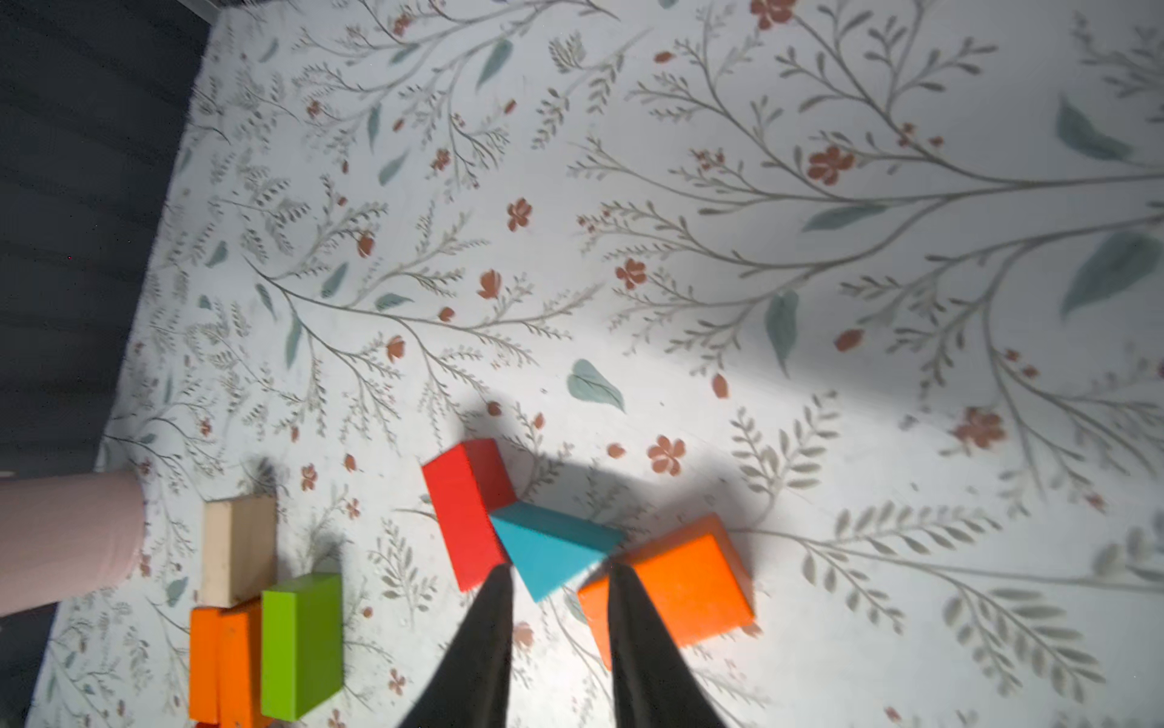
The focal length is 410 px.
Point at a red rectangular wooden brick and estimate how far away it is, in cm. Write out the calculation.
Pixel: (470, 489)
Endpoints: (439, 524), (516, 500)
Size in pixels = √((516 − 439)² + (524 − 500)²) = 81 px
Physical size ≈ 3.7 cm
Depth = focal length × physical size / size in pixels = 410 × 3.7 / 81 = 18.7 cm
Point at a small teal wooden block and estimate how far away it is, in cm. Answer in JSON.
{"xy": [555, 544], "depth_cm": 16.8}
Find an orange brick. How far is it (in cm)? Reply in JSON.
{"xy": [240, 650], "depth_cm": 23.8}
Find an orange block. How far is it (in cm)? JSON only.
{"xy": [689, 567], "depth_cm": 14.7}
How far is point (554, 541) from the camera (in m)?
0.168
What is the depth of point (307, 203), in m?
0.304
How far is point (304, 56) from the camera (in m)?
0.325
